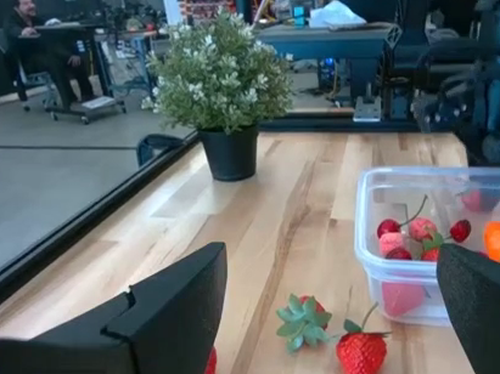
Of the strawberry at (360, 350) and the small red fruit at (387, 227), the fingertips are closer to the strawberry.
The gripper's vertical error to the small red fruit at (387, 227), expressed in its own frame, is 98 mm down.
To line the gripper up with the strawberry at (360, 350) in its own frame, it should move 30 mm right and 128 mm down.
